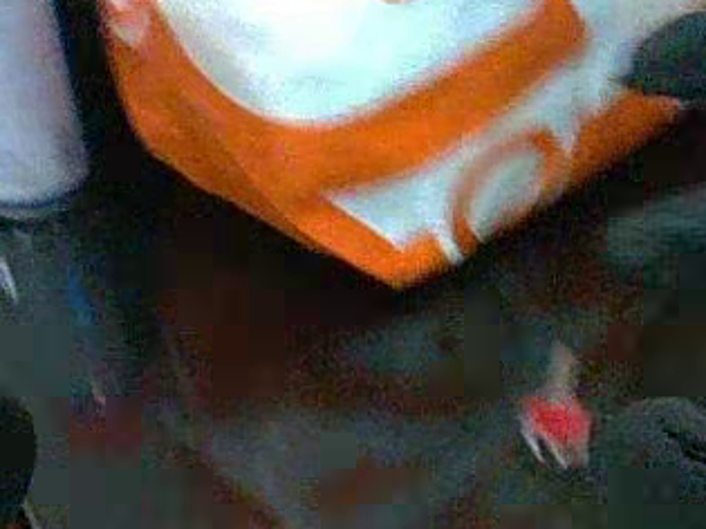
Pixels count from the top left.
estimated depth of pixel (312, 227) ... 36.5 cm
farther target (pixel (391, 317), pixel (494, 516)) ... pixel (391, 317)
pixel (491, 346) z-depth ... 37.2 cm
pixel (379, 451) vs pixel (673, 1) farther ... pixel (673, 1)
